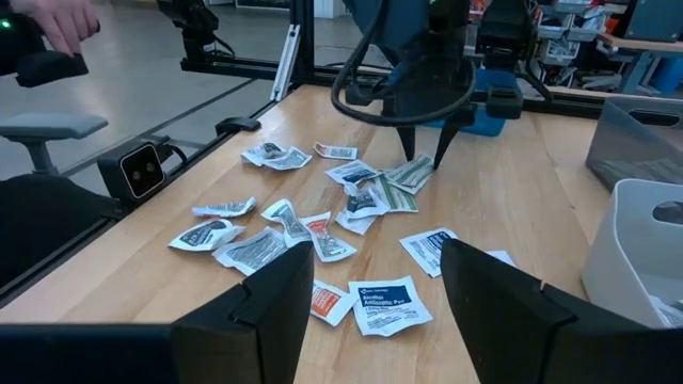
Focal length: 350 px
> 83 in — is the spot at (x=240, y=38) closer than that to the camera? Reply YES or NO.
NO
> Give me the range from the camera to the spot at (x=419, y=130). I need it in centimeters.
51.4 cm, roughly.
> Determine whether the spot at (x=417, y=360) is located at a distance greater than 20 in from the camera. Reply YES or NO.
NO
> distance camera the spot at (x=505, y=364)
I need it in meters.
Looks like 0.071 m.
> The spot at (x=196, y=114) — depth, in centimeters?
That's 257.0 cm.
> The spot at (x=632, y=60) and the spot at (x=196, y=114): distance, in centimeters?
approx 282.7 cm
